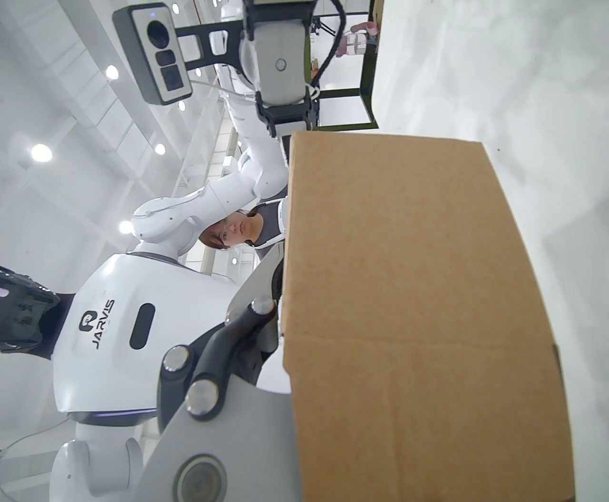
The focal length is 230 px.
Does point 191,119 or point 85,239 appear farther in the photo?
point 191,119

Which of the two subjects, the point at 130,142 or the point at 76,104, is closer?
the point at 76,104

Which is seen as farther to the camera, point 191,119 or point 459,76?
point 191,119

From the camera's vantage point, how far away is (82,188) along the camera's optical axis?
3.622 metres

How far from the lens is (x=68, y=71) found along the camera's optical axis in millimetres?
3172

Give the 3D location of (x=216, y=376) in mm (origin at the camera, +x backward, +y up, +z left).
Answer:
(-60, -37, 23)

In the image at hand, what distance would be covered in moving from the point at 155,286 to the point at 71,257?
180.53 inches

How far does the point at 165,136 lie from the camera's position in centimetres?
486.8

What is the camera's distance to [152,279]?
385 mm

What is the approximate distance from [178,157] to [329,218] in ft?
20.496

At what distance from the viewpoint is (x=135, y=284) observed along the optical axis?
0.366m

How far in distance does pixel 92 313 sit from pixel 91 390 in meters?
0.112

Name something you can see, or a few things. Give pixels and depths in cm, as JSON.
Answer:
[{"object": "carton wall", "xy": [409, 309], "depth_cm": 6.0}]

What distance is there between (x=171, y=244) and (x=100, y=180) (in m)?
4.829

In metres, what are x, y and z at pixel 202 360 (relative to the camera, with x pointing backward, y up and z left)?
(-0.064, -0.035, 0.028)

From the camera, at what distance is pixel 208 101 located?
19.812ft

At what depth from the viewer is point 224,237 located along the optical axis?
91.3 centimetres

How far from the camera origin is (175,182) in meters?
5.281
